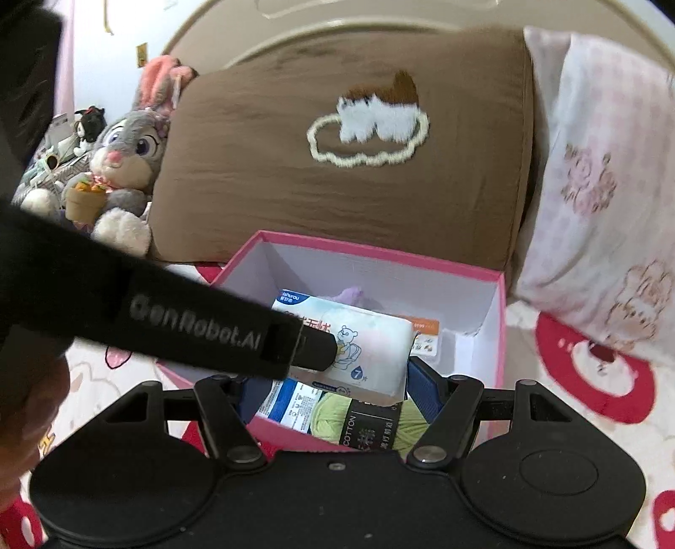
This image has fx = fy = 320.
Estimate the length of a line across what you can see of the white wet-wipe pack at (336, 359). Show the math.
Actual size ≈ 4.2 cm
Endpoints: (329, 390), (350, 305)
Apparent size = √((350 − 329)² + (390 − 305)²) = 88 px
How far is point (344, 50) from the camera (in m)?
0.33
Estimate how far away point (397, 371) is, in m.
0.13
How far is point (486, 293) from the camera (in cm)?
30.7
